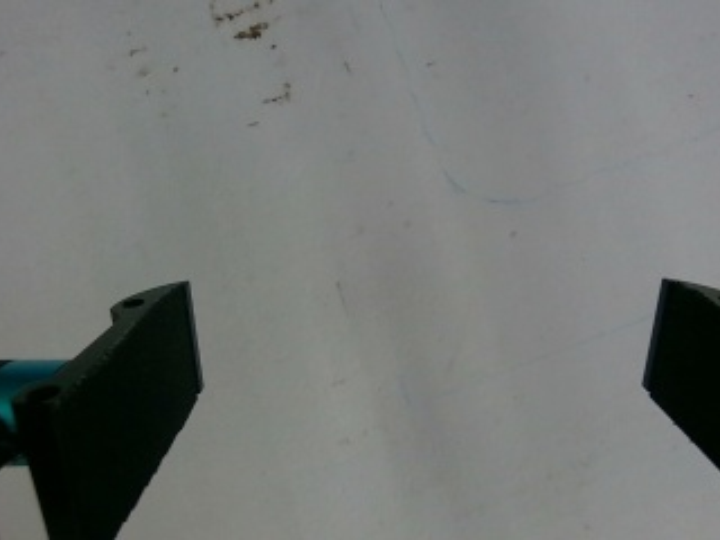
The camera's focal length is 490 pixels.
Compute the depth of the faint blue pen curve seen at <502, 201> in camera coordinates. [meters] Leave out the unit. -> 0.229
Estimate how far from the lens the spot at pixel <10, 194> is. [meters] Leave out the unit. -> 0.228
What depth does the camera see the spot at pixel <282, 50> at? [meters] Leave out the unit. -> 0.229
